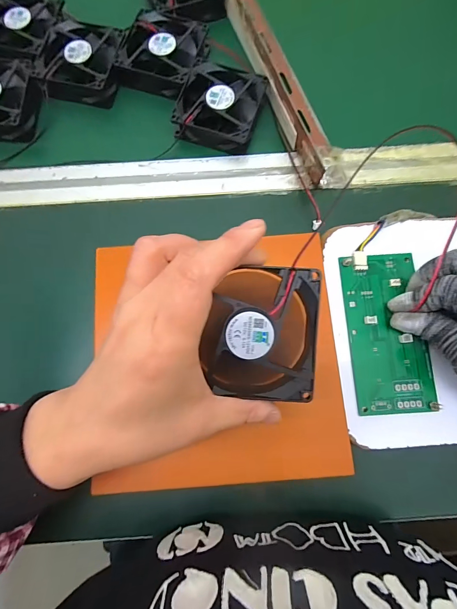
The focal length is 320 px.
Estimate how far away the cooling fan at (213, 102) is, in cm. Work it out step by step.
Endpoints: (230, 67), (206, 147)
True size ≈ 8.7 cm
Apparent size = √((230 − 206)² + (147 − 67)²) = 84 px
Depth = focal length × true size ÷ apparent size = 320 × 8.7 ÷ 84 = 33.1 cm
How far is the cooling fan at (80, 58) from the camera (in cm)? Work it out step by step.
Endpoints: (82, 21), (82, 104)
True size ≈ 9.0 cm
Apparent size = 104 − 21 = 83 px
Depth = focal length × true size ÷ apparent size = 320 × 9.0 ÷ 83 = 34.7 cm
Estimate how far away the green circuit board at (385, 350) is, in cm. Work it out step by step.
Endpoints: (377, 255), (399, 413)
True size ≈ 13.5 cm
Apparent size = √((399 − 377)² + (413 − 255)²) = 160 px
Depth = focal length × true size ÷ apparent size = 320 × 13.5 ÷ 160 = 27.0 cm
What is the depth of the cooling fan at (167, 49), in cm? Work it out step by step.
Endpoints: (124, 36), (206, 58)
True size ≈ 9.1 cm
Apparent size = √((206 − 124)² + (58 − 36)²) = 85 px
Depth = focal length × true size ÷ apparent size = 320 × 9.1 ÷ 85 = 34.3 cm
